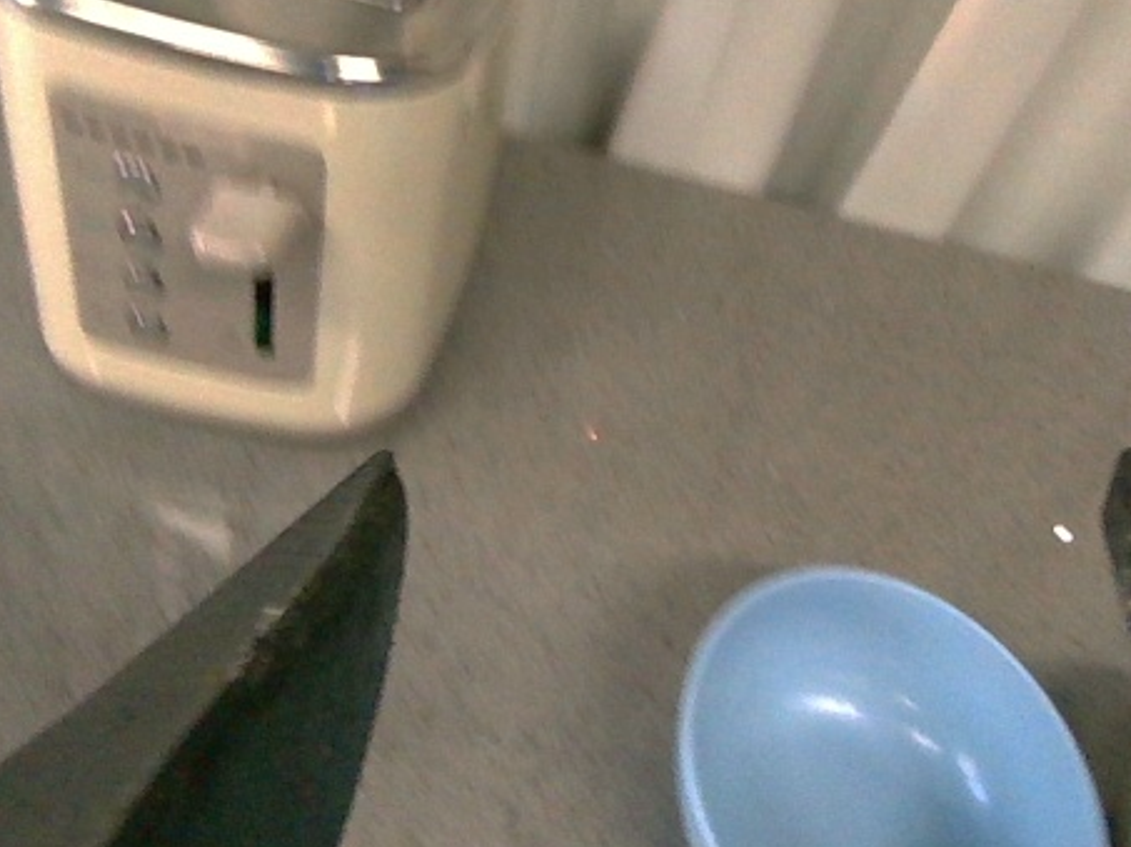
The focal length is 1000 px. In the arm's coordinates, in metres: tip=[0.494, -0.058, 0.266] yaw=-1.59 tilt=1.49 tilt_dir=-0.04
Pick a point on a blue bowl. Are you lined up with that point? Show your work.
Blue bowl: at (892, 725)
Spot straight below the gripper: below the picture
Offset right in the picture ~ 0.148 m
Offset up in the picture ~ 0.123 m
Picture right, in the arm's axes = (cos(yaw), sin(yaw)) = (cos(-1.59), sin(-1.59)) = (-0.019, -1.000)
Picture up, in the arm's axes = (-sin(yaw), cos(yaw)) = (1.000, -0.019)
Move = offset right * picture right + offset up * picture up = 0.148 * (-0.019, -1.000) + 0.123 * (1.000, -0.019) = (0.120, -0.150) m
Goal = tip + move = (0.494, -0.058) + (0.120, -0.150) = (0.614, -0.208) m
Length of the move = sqrt(0.120**2 + (-0.150)**2) = 0.192 m
Lined up (within 0.02 m)? 0.192 >= 0.02, so no
